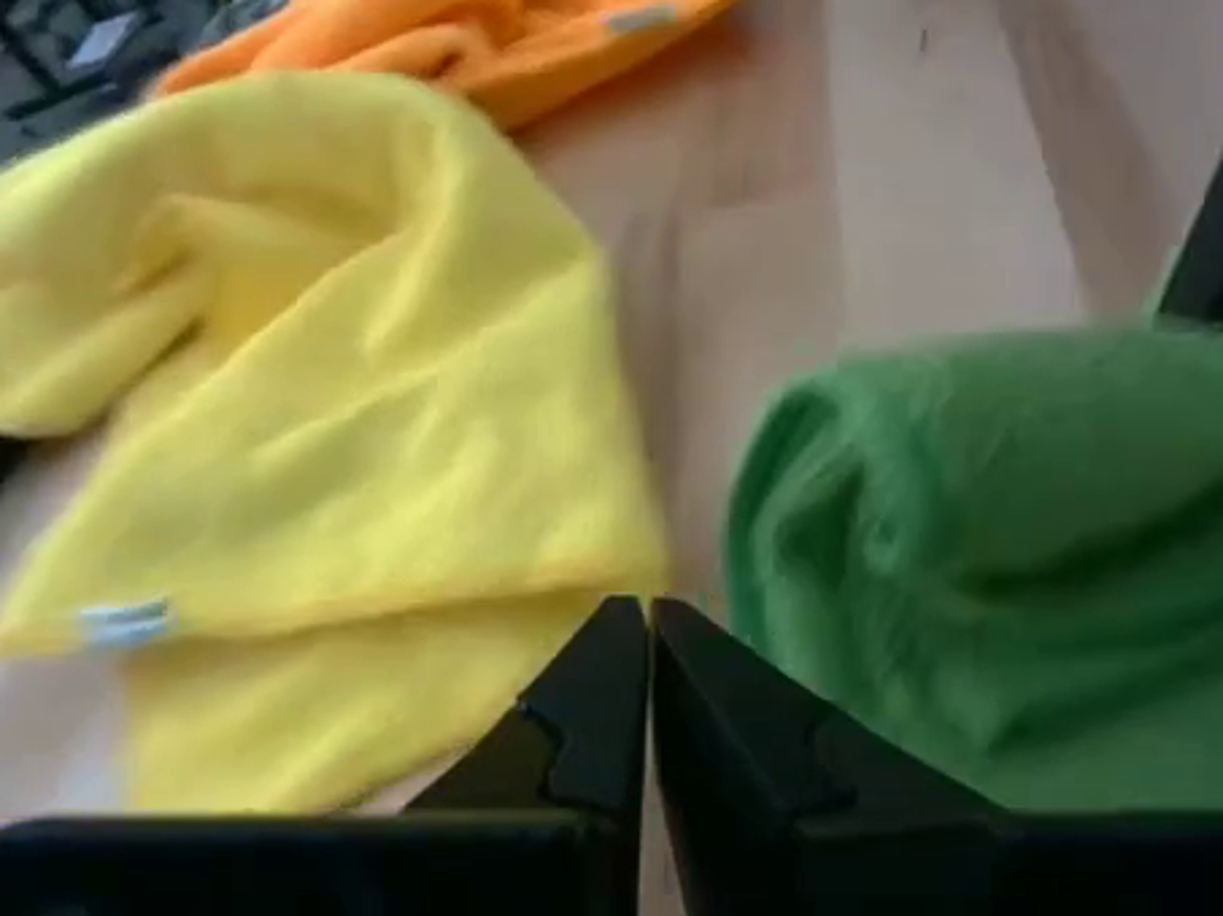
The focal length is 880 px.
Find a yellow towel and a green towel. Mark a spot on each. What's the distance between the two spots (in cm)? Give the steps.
Yellow towel: at (290, 266), depth ≈ 25.2 cm
Green towel: at (1092, 595), depth ≈ 11.1 cm
Difference across the image ≈ 16.5 cm
Depth difference = 25.2 - 11.1 = 14.1 cm
Straight-line distance = √(difference across the image² + depth difference²) = √(16.5² + 14.1²) = 21.7 cm
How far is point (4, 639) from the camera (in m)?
0.198
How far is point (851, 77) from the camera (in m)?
0.239
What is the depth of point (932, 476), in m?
0.088
